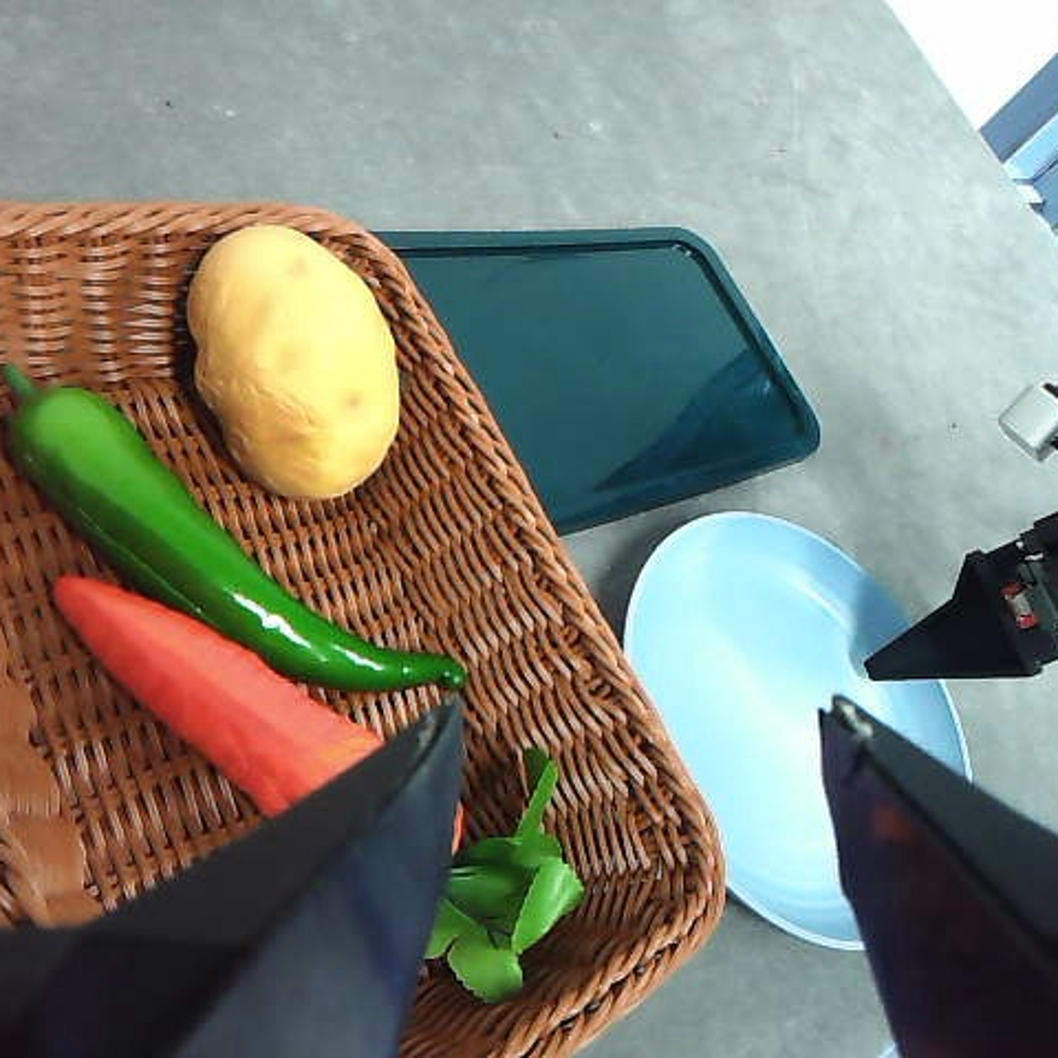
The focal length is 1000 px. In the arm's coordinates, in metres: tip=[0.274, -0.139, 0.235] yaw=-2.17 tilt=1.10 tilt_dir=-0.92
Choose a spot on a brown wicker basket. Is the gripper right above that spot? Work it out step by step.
Brown wicker basket: at (67, 803)
Where the gripper would land: (238, 1039)
Offset right in the image ≈ -0.062 m
Offset up in the image ≈ 0.051 m
Image right, in the arm's axes = (cos(yaw), sin(yaw)) = (cos(-2.17), sin(-2.17)) = (-0.564, -0.826)
Image up, in the arm's axes = (-sin(yaw), cos(yaw)) = (0.826, -0.564)
Move = offset right × image right + offset up × image up = -0.062 × (-0.564, -0.826) + 0.051 × (0.826, -0.564) = (0.077, 0.022) m
New position = tip + move = (0.274, -0.139) + (0.077, 0.022) = (0.351, -0.117) m
Length of the move = √(0.077² + 0.022²) = 0.080 m
Lined up (within 0.02 m)? 0.080 ≥ 0.02, so no
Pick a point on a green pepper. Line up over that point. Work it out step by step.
Green pepper: at (78, 446)
Where the gripper would land: (238, 1039)
Offset right in the image ≈ -0.092 m
Offset up in the image ≈ 0.147 m
Image right, in the arm's axes = (cos(yaw), sin(yaw)) = (cos(-2.17), sin(-2.17)) = (-0.564, -0.826)
Image up, in the arm's axes = (-sin(yaw), cos(yaw)) = (0.826, -0.564)
Move = offset right × image right + offset up × image up = -0.092 × (-0.564, -0.826) + 0.147 × (0.826, -0.564) = (0.173, -0.007) m
New position = tip + move = (0.274, -0.139) + (0.173, -0.007) = (0.447, -0.146) m
Length of the move = √(0.173² + (-0.007)²) = 0.173 m
Lined up already (within 0.02 m)? 0.173 ≥ 0.02, so no
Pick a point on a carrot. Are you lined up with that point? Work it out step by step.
Carrot: at (267, 737)
Where the gripper would land: (238, 1039)
Offset right in the image ≈ -0.019 m (measured parallel to the ground, though from here the point appears right of the landing spot)
Offset up in the image ≈ 0.068 m
Image right, in the arm's axes = (cos(yaw), sin(yaw)) = (cos(-2.17), sin(-2.17)) = (-0.564, -0.826)
Image up, in the arm's axes = (-sin(yaw), cos(yaw)) = (0.826, -0.564)
Move = offset right × image right + offset up × image up = -0.019 × (-0.564, -0.826) + 0.068 × (0.826, -0.564) = (0.067, -0.023) m
New position = tip + move = (0.274, -0.139) + (0.067, -0.023) = (0.341, -0.162) m
Length of the move = √(0.067² + (-0.023)²) = 0.071 m
Lined up (within 0.02 m)? 0.071 ≥ 0.02, so no
